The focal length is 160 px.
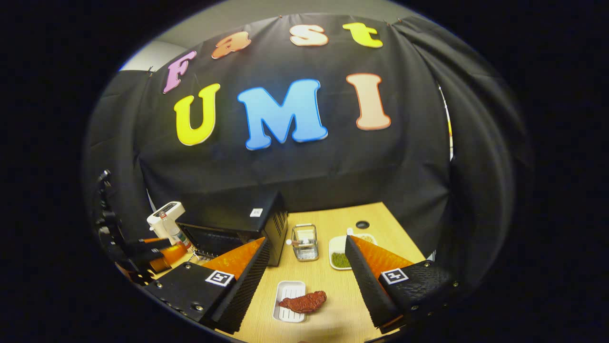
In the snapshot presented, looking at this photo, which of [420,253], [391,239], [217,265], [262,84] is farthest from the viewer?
[262,84]

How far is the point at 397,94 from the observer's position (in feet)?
1.668

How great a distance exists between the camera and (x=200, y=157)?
1.994ft

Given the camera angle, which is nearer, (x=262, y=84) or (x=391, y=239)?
(x=391, y=239)

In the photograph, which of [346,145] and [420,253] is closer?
[420,253]

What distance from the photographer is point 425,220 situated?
0.544 meters

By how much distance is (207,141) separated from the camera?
587 millimetres

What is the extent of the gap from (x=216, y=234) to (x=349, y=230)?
1.753ft

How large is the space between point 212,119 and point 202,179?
1.125 feet

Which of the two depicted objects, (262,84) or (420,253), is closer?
(420,253)

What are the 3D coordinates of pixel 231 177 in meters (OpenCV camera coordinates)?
(-0.341, 0.013, 0.648)

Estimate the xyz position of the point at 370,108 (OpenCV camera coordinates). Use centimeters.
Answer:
(27.9, -31.9, 54.7)

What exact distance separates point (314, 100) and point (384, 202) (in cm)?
61.7

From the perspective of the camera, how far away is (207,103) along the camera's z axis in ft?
1.701

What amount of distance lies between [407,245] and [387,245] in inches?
2.80

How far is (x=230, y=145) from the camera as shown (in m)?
0.603

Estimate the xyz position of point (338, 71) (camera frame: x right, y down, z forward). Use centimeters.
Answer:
(14.4, -50.7, 50.1)

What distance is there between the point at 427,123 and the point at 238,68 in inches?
36.57

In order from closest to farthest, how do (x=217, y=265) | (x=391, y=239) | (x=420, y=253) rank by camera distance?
(x=217, y=265)
(x=420, y=253)
(x=391, y=239)

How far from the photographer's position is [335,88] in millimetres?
529

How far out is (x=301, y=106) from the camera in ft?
1.831

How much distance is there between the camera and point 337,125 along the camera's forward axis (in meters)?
0.578

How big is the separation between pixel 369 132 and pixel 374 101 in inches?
6.45
